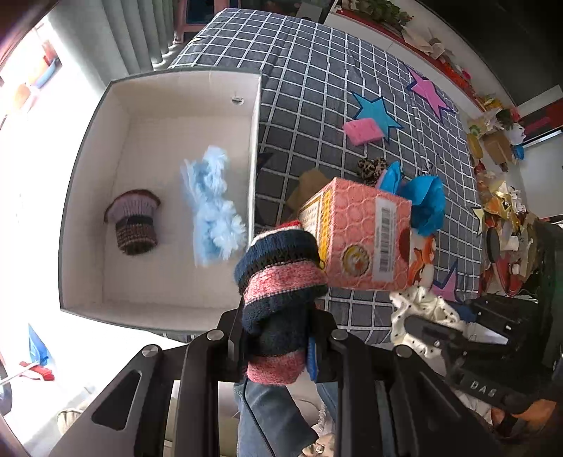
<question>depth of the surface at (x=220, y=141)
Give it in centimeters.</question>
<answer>27.2 centimeters</answer>
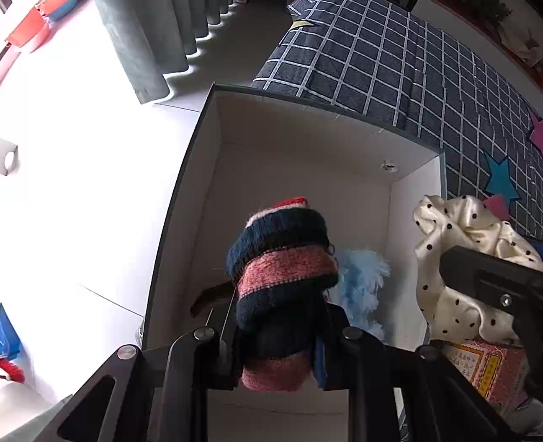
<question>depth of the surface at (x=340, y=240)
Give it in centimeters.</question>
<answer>25.6 centimeters</answer>
